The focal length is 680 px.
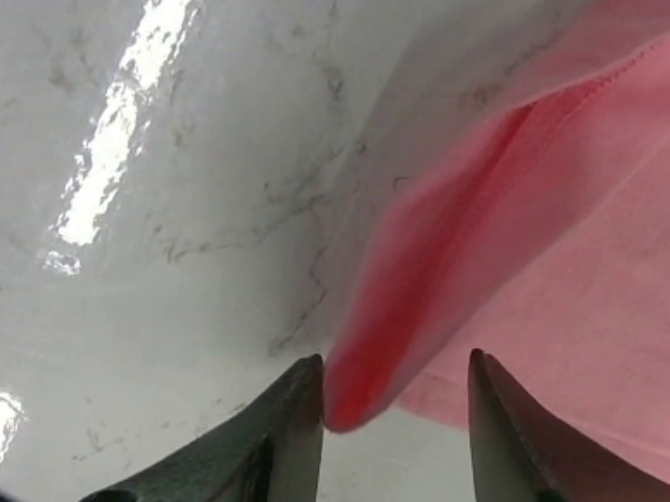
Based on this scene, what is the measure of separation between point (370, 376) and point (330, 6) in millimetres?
76

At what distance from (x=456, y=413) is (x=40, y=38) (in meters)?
0.121

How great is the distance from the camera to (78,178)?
0.461 feet

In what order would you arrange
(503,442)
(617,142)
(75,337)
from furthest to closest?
(75,337) > (617,142) > (503,442)

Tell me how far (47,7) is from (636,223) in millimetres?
127

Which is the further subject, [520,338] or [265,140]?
[520,338]

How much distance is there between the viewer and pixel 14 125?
5.37 inches

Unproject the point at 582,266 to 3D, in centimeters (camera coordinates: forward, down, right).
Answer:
(15.2, 0.4, 5.7)

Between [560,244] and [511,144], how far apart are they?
28 millimetres

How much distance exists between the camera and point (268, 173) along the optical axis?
0.465ft

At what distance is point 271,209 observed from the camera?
0.144 metres

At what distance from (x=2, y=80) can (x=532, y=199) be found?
0.104m

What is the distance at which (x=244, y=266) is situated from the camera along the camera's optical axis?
0.149m

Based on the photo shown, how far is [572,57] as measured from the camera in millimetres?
128

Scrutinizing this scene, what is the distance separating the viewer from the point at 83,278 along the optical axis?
0.486ft

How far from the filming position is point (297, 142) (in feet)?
0.458

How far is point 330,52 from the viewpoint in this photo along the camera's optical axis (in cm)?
13.3

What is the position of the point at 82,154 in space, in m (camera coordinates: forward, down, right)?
(0.139, -0.019, -0.049)

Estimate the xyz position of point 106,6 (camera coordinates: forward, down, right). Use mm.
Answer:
(129, -44, -41)

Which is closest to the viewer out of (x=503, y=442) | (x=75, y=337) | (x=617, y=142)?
(x=503, y=442)

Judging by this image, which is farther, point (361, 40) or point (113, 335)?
point (113, 335)

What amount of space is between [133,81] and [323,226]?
0.152 ft
